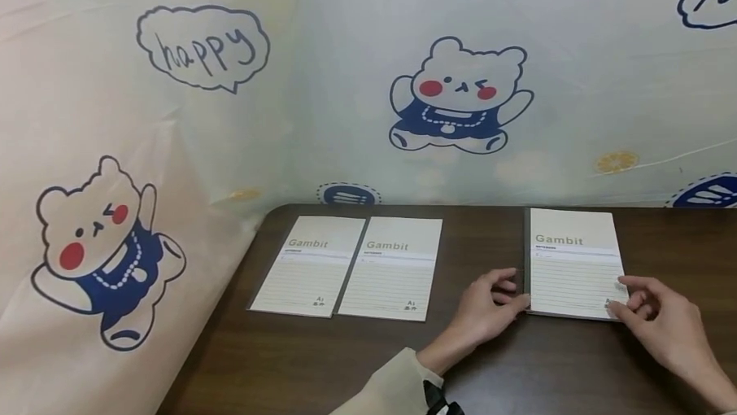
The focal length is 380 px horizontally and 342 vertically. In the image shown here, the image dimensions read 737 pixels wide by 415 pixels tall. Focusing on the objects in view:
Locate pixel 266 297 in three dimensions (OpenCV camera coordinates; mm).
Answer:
(-160, 159, 666)

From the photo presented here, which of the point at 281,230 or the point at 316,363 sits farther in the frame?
the point at 281,230

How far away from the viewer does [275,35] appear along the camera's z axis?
0.452m

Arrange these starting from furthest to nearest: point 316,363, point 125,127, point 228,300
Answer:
1. point 228,300
2. point 316,363
3. point 125,127

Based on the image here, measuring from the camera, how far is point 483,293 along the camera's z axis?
49.7 cm

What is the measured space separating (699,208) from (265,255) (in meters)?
0.785

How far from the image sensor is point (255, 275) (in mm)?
713

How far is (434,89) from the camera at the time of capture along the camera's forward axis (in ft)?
1.558

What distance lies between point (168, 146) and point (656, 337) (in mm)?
679

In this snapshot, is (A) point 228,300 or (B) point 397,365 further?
(A) point 228,300

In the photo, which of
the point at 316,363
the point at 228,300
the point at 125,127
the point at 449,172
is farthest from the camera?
the point at 228,300

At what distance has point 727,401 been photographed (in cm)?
34.5

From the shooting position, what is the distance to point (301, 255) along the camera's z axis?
0.716m

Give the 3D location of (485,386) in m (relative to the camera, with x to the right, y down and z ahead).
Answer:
(0.154, 0.260, 0.500)

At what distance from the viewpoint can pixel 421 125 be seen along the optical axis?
21.09 inches

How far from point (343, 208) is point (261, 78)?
0.335 meters

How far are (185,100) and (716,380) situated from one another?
2.440 feet

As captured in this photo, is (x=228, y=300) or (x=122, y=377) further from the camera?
(x=228, y=300)

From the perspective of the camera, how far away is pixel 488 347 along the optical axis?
0.538 m

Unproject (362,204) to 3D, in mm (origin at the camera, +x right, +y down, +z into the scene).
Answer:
(-10, -7, 774)

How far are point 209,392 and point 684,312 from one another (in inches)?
24.45

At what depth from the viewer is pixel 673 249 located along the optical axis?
566 mm

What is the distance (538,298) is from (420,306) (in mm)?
175
